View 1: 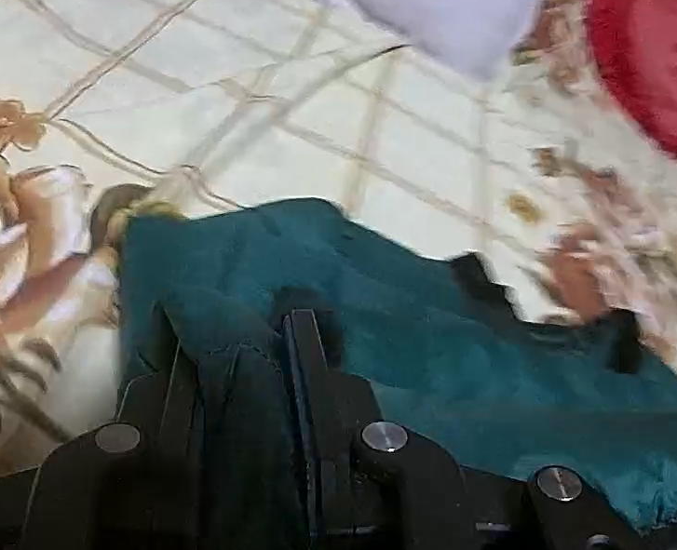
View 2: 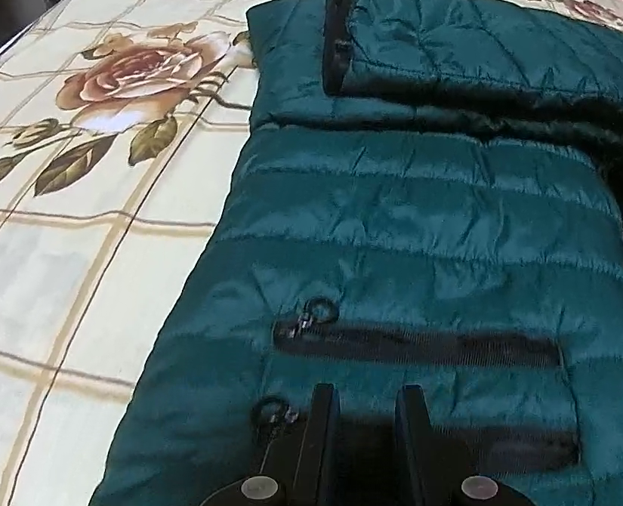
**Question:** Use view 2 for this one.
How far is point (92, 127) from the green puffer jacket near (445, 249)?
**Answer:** 28.4cm

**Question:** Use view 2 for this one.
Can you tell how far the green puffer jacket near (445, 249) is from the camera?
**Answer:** 20.1cm

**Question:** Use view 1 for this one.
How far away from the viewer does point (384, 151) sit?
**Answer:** 43.8cm

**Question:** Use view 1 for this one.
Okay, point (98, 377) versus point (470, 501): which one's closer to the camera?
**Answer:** point (470, 501)

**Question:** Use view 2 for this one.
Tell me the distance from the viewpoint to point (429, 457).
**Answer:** 8.0cm

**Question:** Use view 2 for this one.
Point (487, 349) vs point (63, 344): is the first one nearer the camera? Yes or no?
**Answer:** yes

